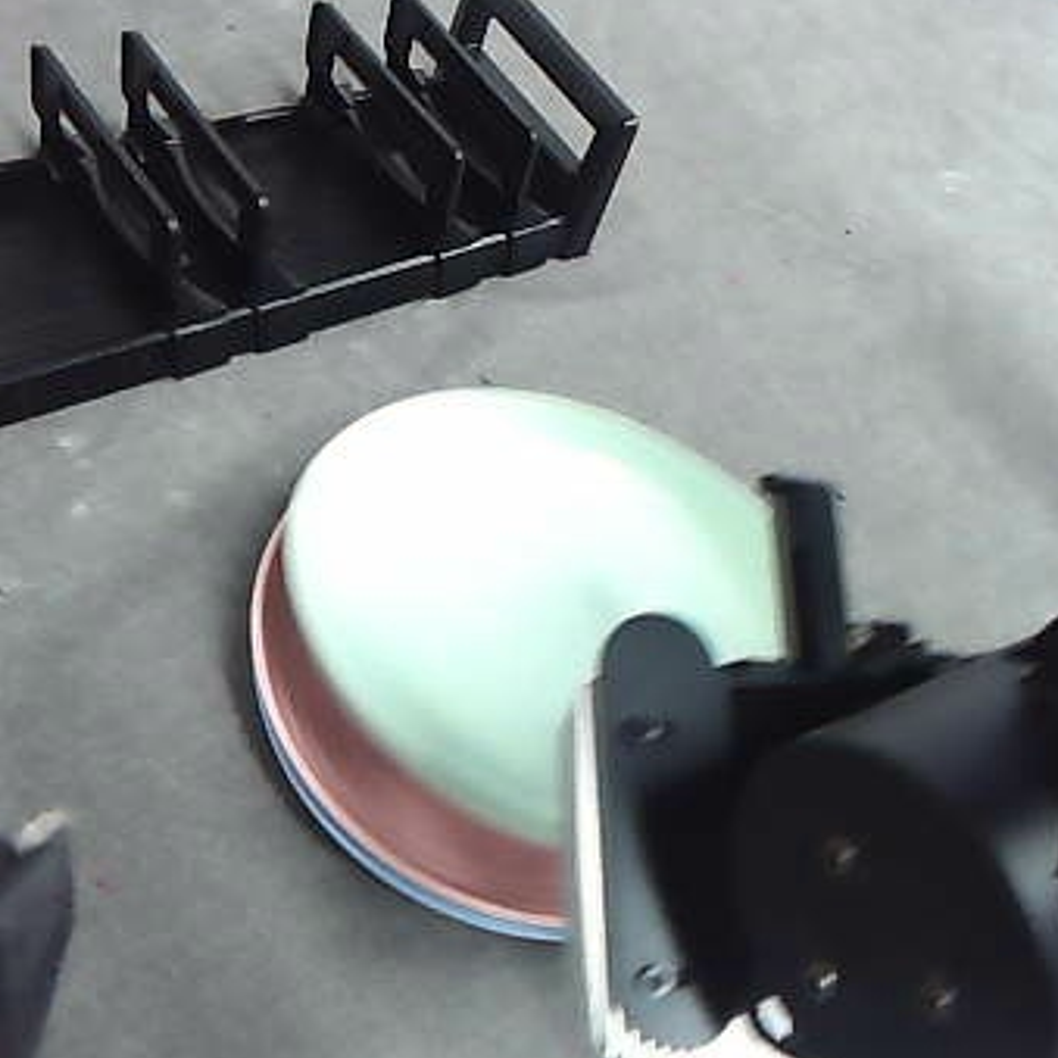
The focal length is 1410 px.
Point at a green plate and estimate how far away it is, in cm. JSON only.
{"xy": [504, 588], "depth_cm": 49.8}
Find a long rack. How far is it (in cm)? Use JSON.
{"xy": [76, 276], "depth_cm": 56.6}
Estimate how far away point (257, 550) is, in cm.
52.0
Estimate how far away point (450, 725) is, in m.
0.46
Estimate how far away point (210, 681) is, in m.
0.48
